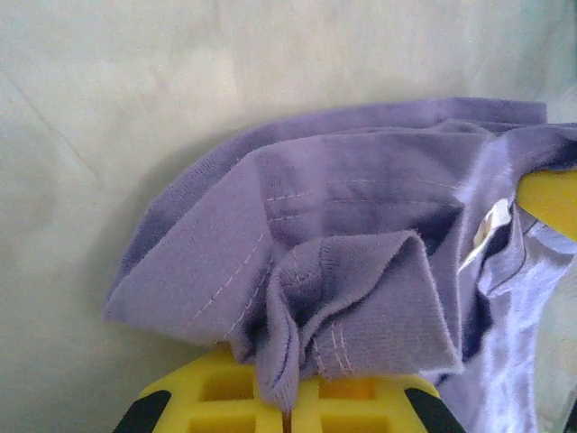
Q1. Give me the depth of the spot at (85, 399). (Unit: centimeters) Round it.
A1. 7

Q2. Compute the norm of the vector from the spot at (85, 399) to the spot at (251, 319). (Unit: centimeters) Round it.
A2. 4

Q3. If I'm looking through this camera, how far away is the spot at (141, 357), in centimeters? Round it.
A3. 8

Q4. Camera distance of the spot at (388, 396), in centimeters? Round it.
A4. 6

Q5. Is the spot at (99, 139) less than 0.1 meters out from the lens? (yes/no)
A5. Yes

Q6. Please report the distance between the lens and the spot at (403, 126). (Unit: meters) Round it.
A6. 0.13

